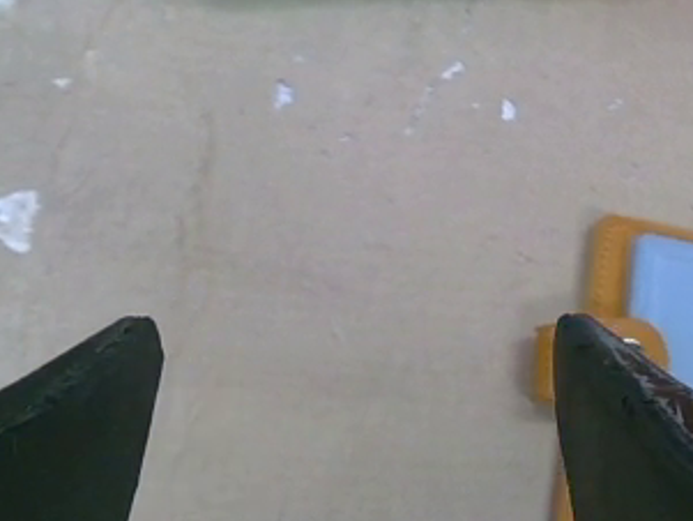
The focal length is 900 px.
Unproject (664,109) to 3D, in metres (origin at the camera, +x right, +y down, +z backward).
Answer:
(0.105, -0.050, -0.288)

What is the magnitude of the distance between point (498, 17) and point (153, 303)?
140mm

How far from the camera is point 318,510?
25.7 cm

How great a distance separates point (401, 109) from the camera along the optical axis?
27.5 cm

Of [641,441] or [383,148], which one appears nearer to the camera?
[641,441]

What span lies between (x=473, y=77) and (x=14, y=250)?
0.14 m

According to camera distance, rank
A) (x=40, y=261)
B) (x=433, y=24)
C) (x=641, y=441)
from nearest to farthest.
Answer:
(x=641, y=441) → (x=40, y=261) → (x=433, y=24)

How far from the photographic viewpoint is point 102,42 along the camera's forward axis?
0.867 ft

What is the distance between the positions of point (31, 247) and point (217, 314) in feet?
0.18

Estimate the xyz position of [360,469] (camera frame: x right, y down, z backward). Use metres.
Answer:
(0.004, 0.059, -0.260)

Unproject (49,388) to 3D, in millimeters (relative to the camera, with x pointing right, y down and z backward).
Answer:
(-35, 15, -111)

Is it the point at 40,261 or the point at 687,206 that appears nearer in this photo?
the point at 40,261

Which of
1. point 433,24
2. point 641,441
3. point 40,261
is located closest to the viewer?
point 641,441

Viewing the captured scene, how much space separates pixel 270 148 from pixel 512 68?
0.08 m

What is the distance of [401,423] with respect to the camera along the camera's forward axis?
0.864ft

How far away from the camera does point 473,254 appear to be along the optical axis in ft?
0.89

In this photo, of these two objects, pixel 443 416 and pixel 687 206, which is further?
pixel 687 206

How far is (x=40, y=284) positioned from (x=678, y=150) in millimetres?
201

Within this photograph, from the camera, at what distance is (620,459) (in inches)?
4.20

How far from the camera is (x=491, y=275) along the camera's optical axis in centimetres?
27.3

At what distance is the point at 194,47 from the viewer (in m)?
0.27

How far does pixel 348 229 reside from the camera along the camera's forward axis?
26.8cm

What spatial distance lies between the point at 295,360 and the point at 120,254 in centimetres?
5.8
